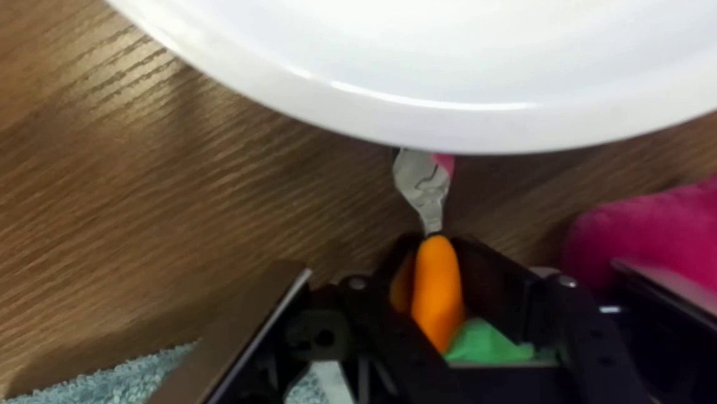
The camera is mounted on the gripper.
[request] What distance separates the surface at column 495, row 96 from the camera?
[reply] 98 mm
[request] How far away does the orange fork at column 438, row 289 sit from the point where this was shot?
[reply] 132 mm
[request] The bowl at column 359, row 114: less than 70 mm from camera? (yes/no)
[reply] No
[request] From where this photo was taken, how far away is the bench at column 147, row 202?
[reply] 172 mm
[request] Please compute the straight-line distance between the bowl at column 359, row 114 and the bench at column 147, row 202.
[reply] 112 mm
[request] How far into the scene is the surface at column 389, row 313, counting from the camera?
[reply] 109 mm
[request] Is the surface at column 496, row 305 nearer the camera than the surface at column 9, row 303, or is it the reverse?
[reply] The surface at column 496, row 305
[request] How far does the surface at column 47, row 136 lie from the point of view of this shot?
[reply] 166 mm
